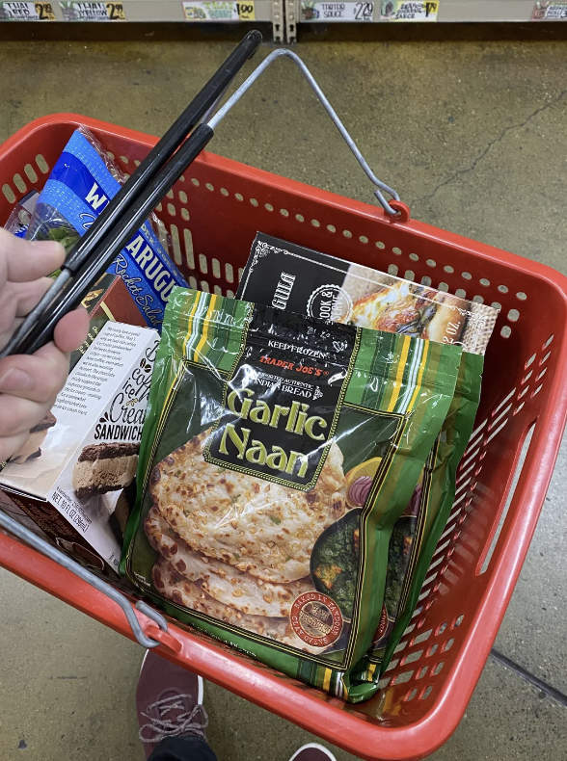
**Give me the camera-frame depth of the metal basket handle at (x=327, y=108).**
~51.7 cm

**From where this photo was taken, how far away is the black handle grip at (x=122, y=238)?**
~40.1 cm

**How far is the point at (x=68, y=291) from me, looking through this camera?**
~39.0 cm

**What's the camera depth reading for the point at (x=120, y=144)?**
~58.0 cm

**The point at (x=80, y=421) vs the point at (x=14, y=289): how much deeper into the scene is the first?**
~9.7 cm

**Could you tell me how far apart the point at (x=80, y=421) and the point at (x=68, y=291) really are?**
~12.7 cm

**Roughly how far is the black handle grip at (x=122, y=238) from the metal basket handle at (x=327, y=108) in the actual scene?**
~17.6 cm

